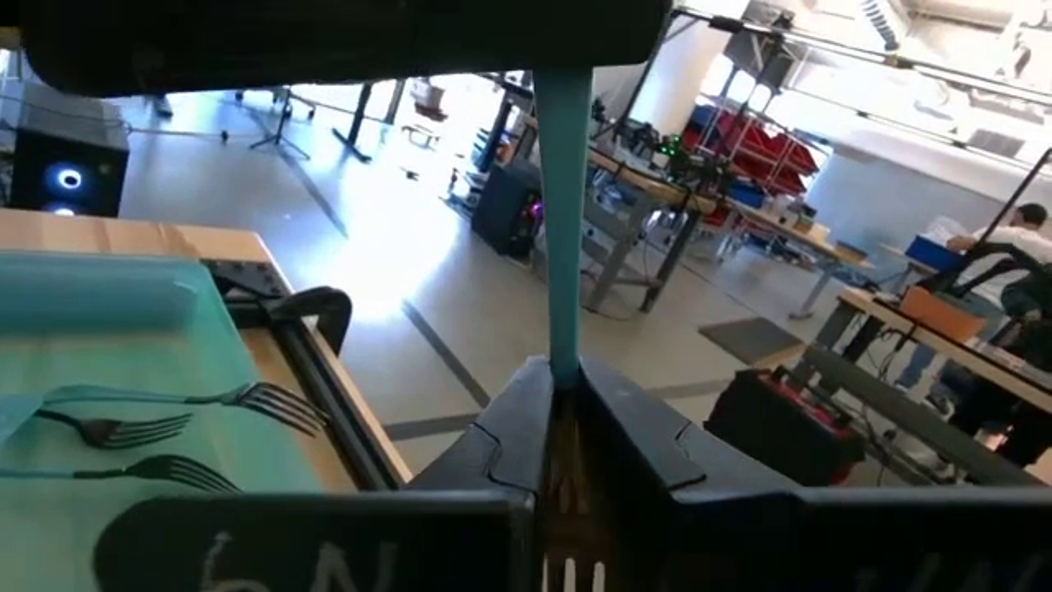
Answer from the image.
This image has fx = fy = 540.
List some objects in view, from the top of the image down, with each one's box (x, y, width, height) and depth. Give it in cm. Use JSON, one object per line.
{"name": "black computer tower", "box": [3, 82, 125, 135], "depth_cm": 148.7}
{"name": "black computer tower", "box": [472, 161, 70, 97], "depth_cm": 355.1}
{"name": "blue box", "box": [730, 183, 36, 26], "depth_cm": 483.4}
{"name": "teal plastic tray", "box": [0, 252, 321, 340], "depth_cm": 38.2}
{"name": "black clamp", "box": [202, 260, 151, 94], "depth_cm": 45.3}
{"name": "dark floor mat", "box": [699, 317, 106, 51], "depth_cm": 393.6}

